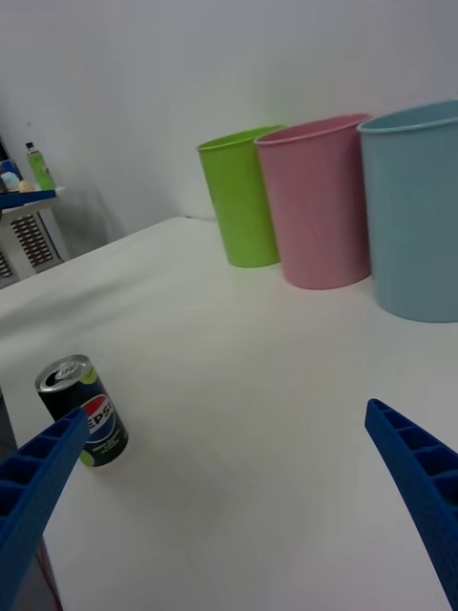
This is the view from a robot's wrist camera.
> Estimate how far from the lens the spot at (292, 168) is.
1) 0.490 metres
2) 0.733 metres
1)
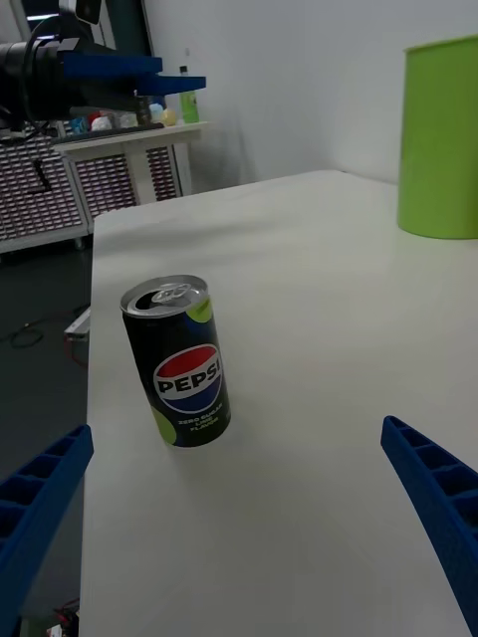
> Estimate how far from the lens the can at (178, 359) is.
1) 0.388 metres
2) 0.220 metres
2)
